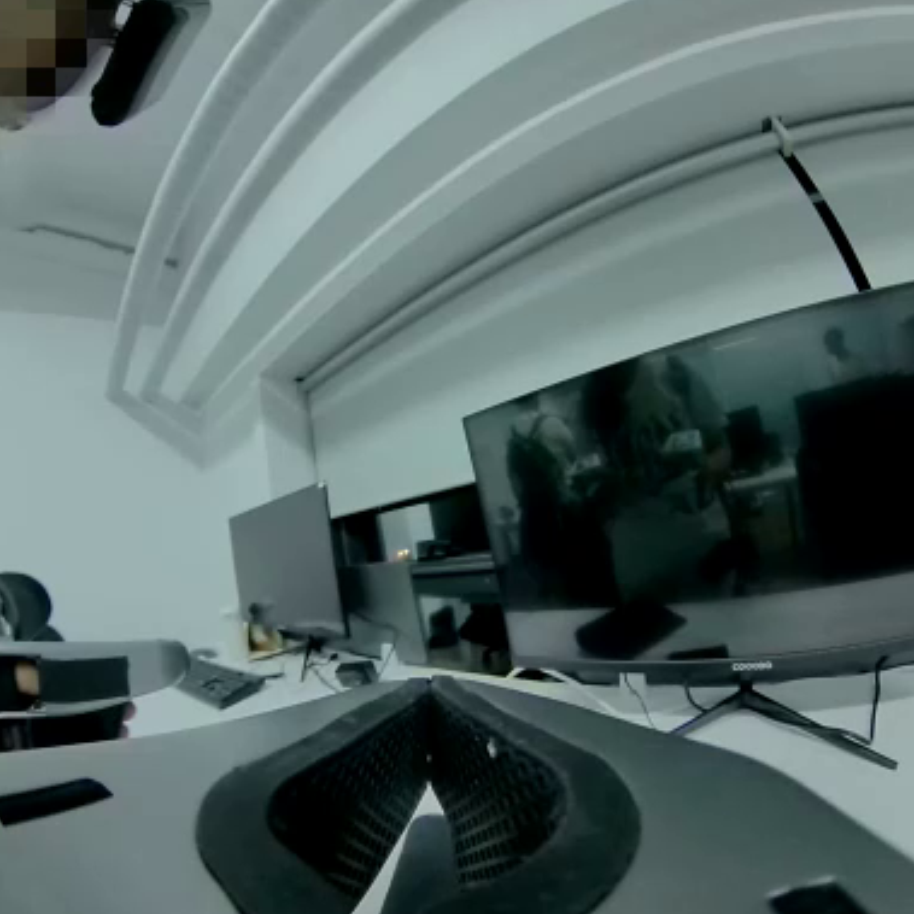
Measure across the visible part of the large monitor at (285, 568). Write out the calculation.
Physical span: about 36.5 cm
Edges: (276, 500), (295, 634)
Apparent span = sqrt((295 - 276)^2 + (634 - 500)^2) = 135 px
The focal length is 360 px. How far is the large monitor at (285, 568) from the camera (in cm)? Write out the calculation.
Distance from the camera = focal length * physical span / apparent span = 360 * 36.5 / 135 = 97.3 cm
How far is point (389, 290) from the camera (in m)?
0.987
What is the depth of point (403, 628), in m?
0.793
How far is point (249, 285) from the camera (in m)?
1.138
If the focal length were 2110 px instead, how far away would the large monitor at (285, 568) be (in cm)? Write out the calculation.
Distance from the camera = focal length * physical span / apparent span = 2110 * 36.5 / 135 = 570.5 cm
